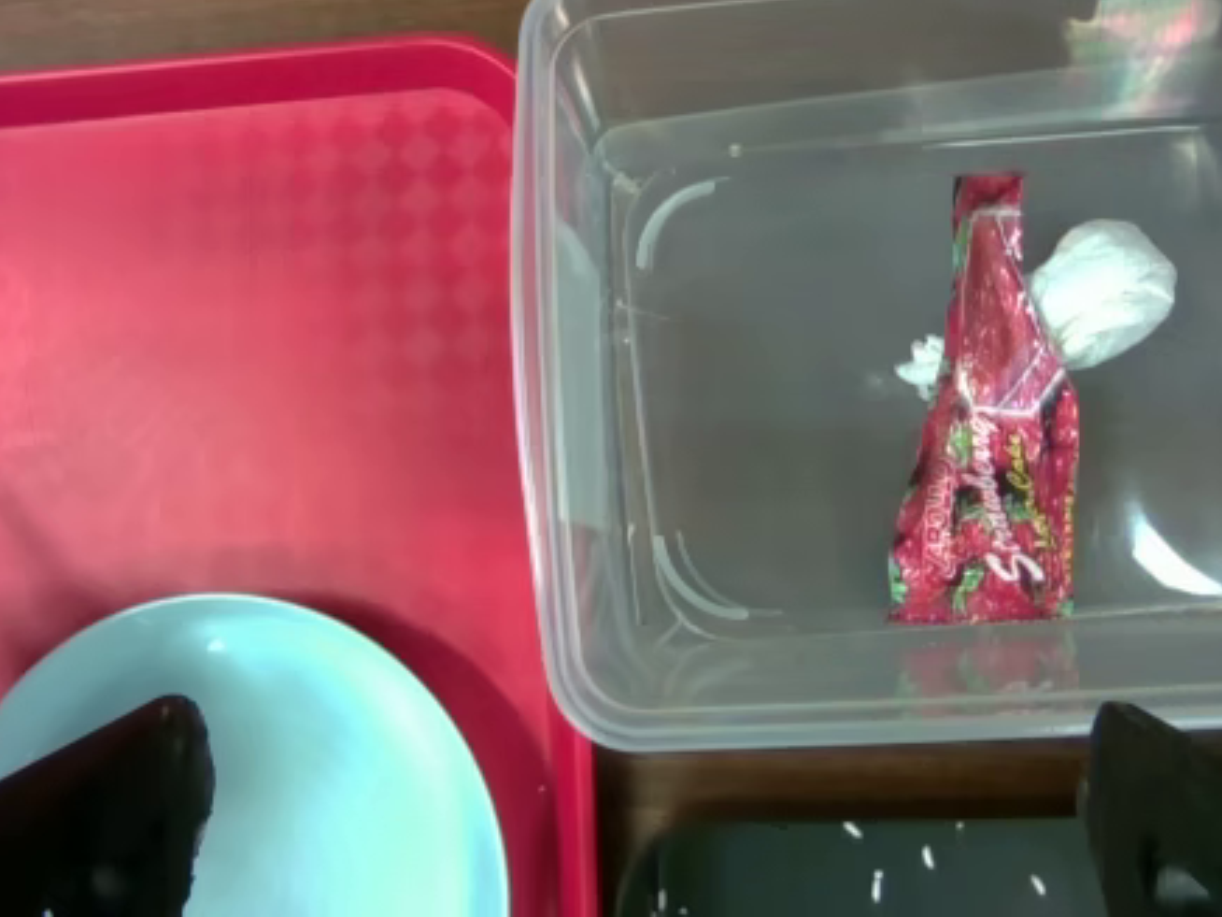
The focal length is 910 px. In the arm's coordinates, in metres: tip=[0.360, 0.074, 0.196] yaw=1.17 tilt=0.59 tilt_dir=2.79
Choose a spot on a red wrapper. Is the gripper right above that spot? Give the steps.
Red wrapper: at (979, 553)
Going straight down, the gripper lands at: (667, 615)
Offset right in the image ≈ 0.094 m
Offset up in the image ≈ 0.020 m
Image right, in the arm's axes = (cos(yaw), sin(yaw)) = (cos(1.17), sin(1.17)) = (0.390, 0.921)
Image up, in the arm's axes = (-sin(yaw), cos(yaw)) = (-0.921, 0.390)
Move = offset right · image right + offset up · image up = 0.094 · (0.390, 0.921) + 0.020 · (-0.921, 0.390) = (0.018, 0.094) m
Target = tip + move = (0.360, 0.074) + (0.018, 0.094) = (0.378, 0.168) m
Length of the move = √(0.018² + 0.094²) = 0.096 m
Lined up (within 0.02 m)? 0.096 ≥ 0.02, so no
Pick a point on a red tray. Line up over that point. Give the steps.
Red tray: at (133, 276)
Going straight down, the gripper lands at: (667, 615)
Offset right in the image ≈ -0.192 m
Offset up in the image ≈ 0.114 m
Image right, in the arm's axes = (cos(yaw), sin(yaw)) = (cos(1.17), sin(1.17)) = (0.390, 0.921)
Image up, in the arm's axes = (-sin(yaw), cos(yaw)) = (-0.921, 0.390)
Move = offset right · image right + offset up · image up = -0.192 · (0.390, 0.921) + 0.114 · (-0.921, 0.390) = (-0.180, -0.132) m
Target = tip + move = (0.360, 0.074) + (-0.180, -0.132) = (0.180, -0.058) m
Length of the move = √((-0.180)² + (-0.132)²) = 0.223 m
Lined up to begin with (within 0.02 m)? 0.223 ≥ 0.02, so no
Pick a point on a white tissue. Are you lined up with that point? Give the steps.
White tissue: at (1105, 281)
Going straight down, the gripper lands at: (667, 615)
Offset right in the image ≈ 0.129 m
Offset up in the image ≈ 0.100 m
Image right, in the arm's axes = (cos(yaw), sin(yaw)) = (cos(1.17), sin(1.17)) = (0.390, 0.921)
Image up, in the arm's axes = (-sin(yaw), cos(yaw)) = (-0.921, 0.390)
Move = offset right · image right + offset up · image up = 0.129 · (0.390, 0.921) + 0.100 · (-0.921, 0.390) = (-0.042, 0.158) m
Target = tip + move = (0.360, 0.074) + (-0.042, 0.158) = (0.318, 0.232) m
Length of the move = √((-0.042)² + 0.158²) = 0.163 m
Lined up (within 0.02 m)? 0.163 ≥ 0.02, so no
